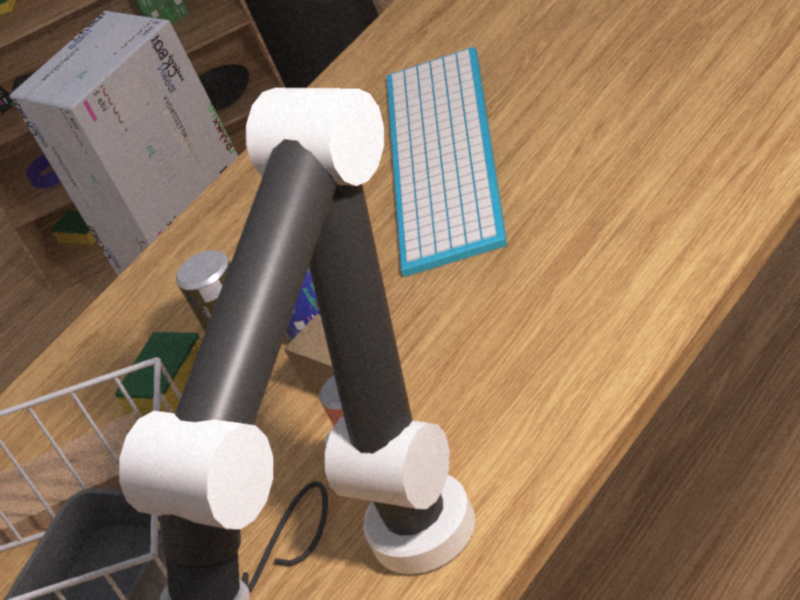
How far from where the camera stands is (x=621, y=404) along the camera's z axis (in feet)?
5.61

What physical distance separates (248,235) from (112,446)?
59.5 centimetres

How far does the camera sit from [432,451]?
5.207 feet

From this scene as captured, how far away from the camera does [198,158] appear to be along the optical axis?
3234 millimetres

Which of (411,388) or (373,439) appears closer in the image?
(373,439)

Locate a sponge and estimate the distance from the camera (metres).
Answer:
(176, 363), 1.953 metres

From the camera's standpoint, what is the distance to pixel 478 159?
208.4 cm

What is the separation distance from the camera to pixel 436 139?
2.15 m

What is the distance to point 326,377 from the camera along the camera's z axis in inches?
72.37

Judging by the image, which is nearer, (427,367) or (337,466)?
(337,466)

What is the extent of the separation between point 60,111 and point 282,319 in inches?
69.55

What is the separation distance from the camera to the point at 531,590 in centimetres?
266.8

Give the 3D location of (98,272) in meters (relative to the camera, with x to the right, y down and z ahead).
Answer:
(-0.682, -0.062, 3.760)

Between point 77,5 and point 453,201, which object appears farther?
point 77,5

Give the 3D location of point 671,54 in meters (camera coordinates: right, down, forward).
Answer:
(0.349, -0.316, 2.138)

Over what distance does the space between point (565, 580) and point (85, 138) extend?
3.874ft

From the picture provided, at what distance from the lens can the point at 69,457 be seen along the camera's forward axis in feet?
6.29

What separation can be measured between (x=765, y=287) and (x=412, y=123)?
1.05 m
